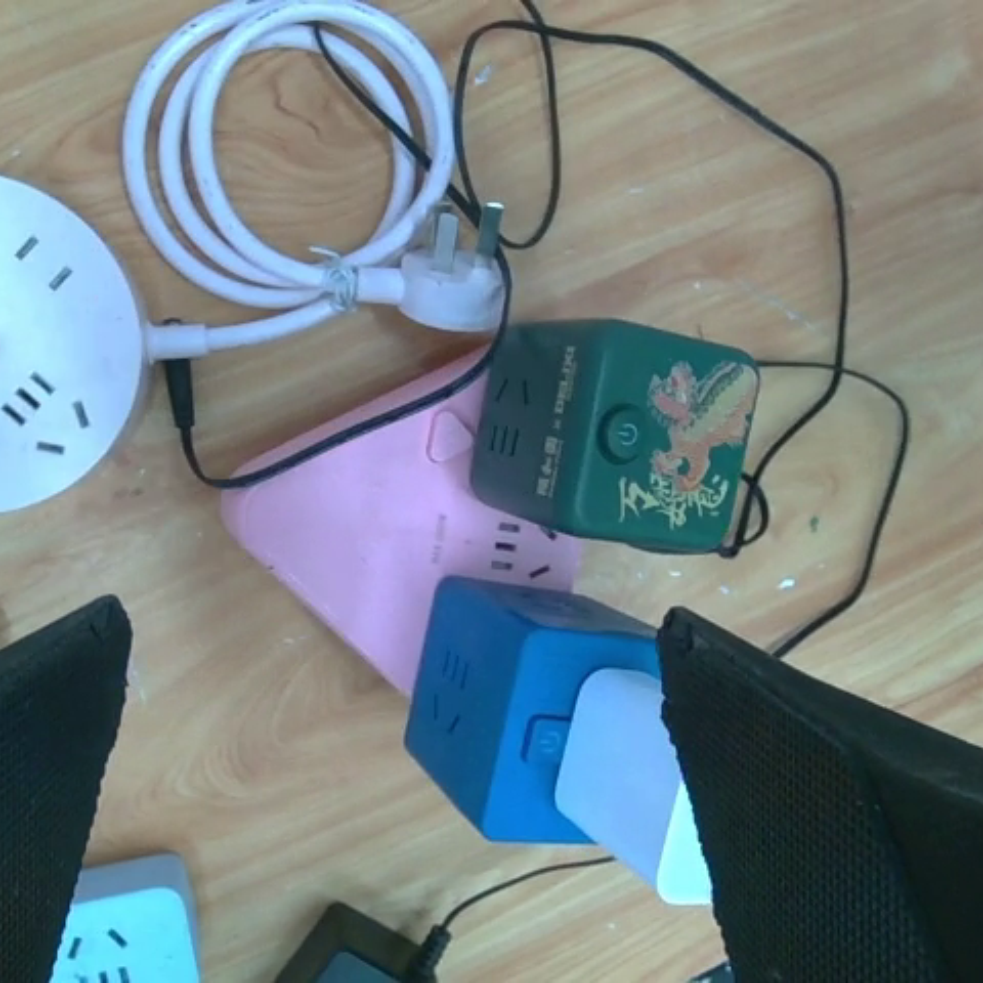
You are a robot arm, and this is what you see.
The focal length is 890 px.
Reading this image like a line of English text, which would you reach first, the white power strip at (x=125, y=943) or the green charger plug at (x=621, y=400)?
the white power strip
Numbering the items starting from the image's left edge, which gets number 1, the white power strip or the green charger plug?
the white power strip
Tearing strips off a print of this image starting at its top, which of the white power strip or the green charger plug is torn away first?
the green charger plug
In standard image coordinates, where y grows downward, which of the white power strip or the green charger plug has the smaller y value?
the green charger plug
